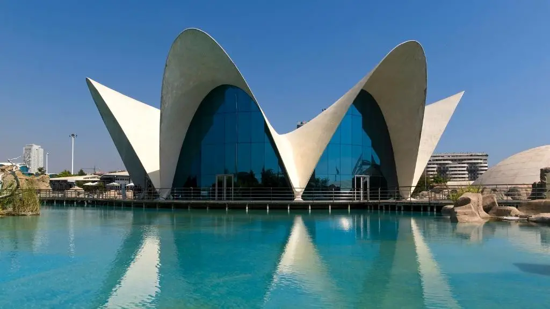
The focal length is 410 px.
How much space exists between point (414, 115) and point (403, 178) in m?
4.59

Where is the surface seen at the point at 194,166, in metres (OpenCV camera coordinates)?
(-5.46, 0.80, 27.44)

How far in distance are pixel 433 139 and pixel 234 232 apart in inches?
778

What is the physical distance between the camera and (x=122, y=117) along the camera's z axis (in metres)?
28.4

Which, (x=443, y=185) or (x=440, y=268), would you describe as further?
(x=443, y=185)

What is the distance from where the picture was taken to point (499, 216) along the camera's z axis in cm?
1708

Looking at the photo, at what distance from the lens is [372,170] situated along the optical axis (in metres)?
27.5

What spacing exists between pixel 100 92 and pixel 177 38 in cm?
870

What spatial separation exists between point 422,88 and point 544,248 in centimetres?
1590

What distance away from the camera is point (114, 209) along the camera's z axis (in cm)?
2556

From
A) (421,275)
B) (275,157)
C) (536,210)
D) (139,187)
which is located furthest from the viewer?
(139,187)

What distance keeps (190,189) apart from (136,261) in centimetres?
1891

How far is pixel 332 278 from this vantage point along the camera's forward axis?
277 inches

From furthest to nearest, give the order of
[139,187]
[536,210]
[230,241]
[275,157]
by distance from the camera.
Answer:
1. [139,187]
2. [275,157]
3. [536,210]
4. [230,241]

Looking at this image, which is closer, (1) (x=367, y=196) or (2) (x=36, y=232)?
(2) (x=36, y=232)

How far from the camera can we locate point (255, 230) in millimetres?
13961

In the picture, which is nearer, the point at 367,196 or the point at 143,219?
the point at 143,219

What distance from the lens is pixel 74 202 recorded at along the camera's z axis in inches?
1280

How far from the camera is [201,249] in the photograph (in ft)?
32.9

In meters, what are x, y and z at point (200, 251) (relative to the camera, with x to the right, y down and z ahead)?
(-1.79, 2.33, 9.79)

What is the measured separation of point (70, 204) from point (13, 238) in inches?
874

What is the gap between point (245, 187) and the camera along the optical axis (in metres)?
25.8

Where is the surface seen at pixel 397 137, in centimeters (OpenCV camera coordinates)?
(827, -116, 2750)
